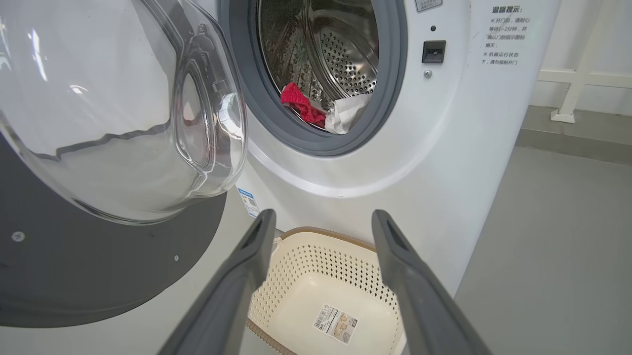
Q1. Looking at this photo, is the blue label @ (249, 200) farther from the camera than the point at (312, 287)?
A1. yes

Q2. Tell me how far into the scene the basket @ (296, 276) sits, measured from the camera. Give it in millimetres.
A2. 552 mm

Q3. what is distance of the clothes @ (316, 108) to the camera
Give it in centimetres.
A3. 50.6 cm

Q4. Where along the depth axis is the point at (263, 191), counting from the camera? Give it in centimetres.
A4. 59.9 cm

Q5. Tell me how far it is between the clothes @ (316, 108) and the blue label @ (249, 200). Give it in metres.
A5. 0.333 m

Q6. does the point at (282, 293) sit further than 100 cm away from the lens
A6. no

